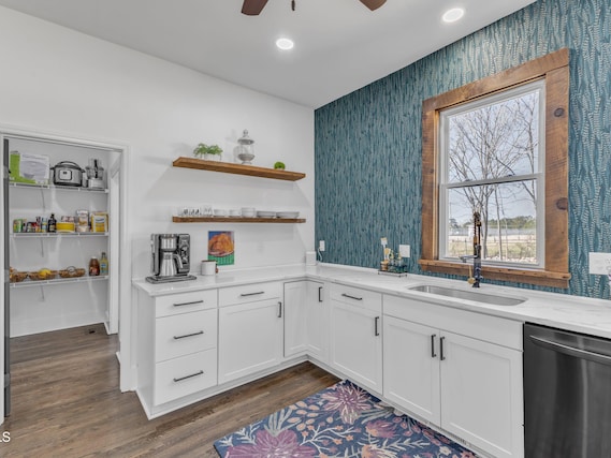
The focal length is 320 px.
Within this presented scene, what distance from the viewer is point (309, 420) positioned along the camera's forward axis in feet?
7.18

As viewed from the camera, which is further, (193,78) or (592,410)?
(193,78)

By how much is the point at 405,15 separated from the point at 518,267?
1.94 m

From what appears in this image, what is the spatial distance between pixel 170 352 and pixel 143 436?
0.51 meters

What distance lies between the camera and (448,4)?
6.82 feet

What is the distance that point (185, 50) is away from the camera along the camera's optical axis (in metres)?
2.74

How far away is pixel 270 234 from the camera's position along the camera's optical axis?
3587 millimetres

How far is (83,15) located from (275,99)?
1805mm

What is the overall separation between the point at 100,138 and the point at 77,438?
211 cm

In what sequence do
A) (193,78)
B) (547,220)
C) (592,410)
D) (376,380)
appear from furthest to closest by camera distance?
(193,78) > (376,380) > (547,220) > (592,410)

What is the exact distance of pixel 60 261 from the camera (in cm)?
418

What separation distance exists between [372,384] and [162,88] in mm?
3066

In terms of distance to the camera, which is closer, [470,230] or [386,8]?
[386,8]

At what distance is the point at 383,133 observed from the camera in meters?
3.11

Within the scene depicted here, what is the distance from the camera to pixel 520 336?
1.59 metres

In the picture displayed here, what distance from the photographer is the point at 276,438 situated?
6.66ft

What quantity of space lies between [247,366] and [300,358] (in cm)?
61

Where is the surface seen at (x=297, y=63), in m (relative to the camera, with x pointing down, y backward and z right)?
(-1.51, -2.91, -0.06)

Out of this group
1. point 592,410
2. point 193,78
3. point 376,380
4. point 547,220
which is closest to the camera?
point 592,410

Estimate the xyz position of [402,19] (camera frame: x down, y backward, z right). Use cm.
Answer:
(-150, -224, 69)

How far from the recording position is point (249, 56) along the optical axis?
9.20 feet

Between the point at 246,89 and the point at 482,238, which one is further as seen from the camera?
the point at 246,89

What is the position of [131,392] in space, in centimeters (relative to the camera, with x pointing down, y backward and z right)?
(133, -265, -141)
